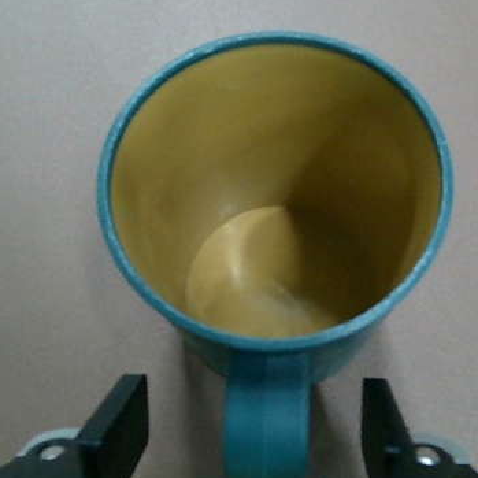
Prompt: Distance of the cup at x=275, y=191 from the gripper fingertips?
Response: approx. 8.5 centimetres

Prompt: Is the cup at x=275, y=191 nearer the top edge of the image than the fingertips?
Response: yes

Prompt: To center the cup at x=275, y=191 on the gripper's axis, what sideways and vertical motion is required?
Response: right: 0.6 centimetres; up: 6.9 centimetres

